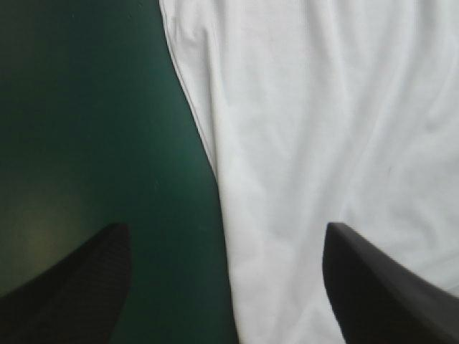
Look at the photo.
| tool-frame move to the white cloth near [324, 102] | right by 8.1 cm, then up by 0.9 cm, then forward by 18.8 cm |
